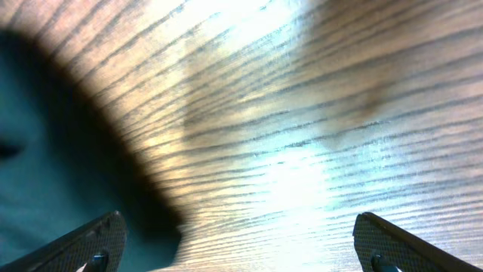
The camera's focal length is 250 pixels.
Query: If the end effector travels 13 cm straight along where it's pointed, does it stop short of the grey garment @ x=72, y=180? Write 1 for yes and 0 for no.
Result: 0
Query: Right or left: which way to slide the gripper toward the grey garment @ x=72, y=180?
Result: left
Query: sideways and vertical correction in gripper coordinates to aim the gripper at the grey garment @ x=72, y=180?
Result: left: 11.1 cm / down: 2.4 cm
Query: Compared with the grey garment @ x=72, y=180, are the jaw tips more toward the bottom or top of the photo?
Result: bottom
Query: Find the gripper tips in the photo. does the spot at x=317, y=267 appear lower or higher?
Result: lower
